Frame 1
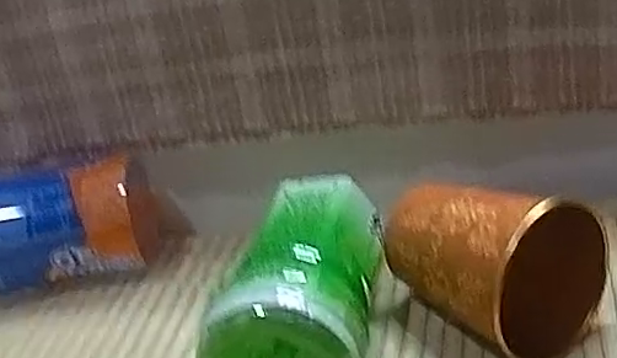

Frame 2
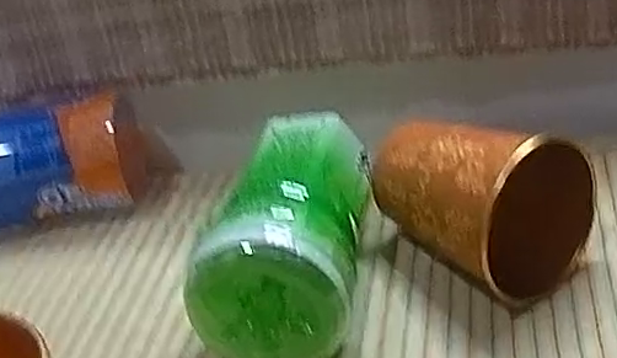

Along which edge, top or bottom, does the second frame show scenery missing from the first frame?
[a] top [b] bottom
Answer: b
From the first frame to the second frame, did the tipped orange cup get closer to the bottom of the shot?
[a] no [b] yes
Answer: a
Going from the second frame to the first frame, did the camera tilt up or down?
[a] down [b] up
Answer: b
